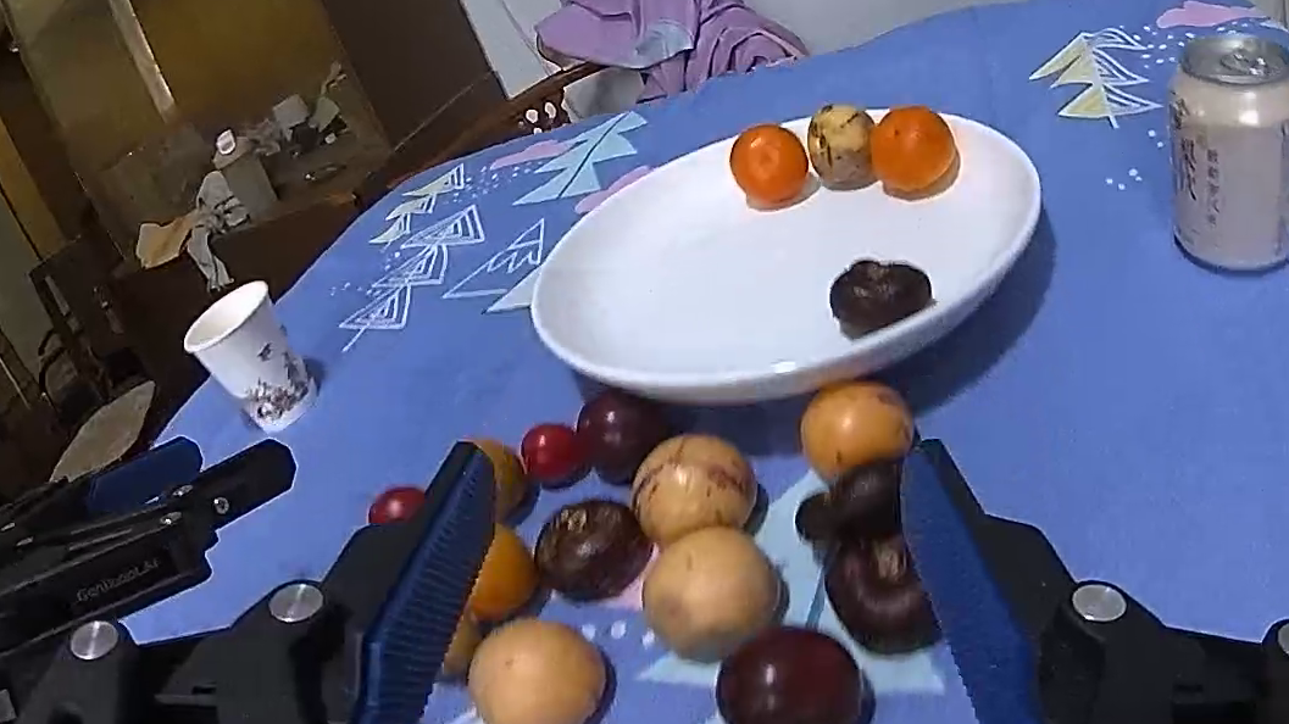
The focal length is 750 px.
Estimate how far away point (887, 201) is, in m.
0.41
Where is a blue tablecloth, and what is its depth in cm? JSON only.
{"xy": [1185, 467], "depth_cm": 21.0}
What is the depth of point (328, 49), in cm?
118.9
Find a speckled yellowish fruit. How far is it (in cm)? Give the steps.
Position in the image: (839, 143)
Edges: (838, 105), (842, 189)
Size in pixels = sqrt((842 - 838)^2 + (189 - 105)^2) = 84 px
Actual size: about 4.8 cm
Distance from the camera = focal length * actual size / size in pixels = 750 * 4.8 / 84 = 42.9 cm
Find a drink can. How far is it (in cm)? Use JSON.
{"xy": [1239, 151], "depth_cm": 23.9}
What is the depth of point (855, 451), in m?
0.25
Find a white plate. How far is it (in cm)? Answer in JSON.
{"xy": [650, 285], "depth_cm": 41.2}
